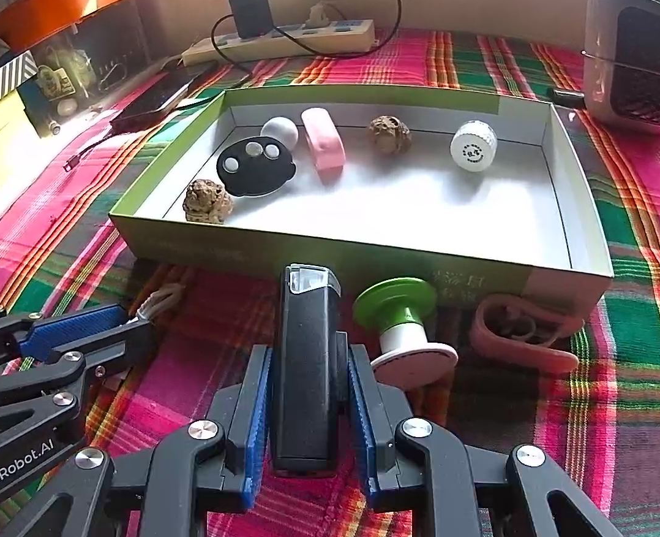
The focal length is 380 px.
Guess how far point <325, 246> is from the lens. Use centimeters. 14.6 centimeters from the camera.
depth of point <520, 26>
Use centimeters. Close to 39.3 centimeters.
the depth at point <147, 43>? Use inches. I'd say 20.0 inches.
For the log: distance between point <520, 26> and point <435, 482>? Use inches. Best guess: 21.9 inches.
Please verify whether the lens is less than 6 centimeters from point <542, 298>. no
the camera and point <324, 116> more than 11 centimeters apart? yes
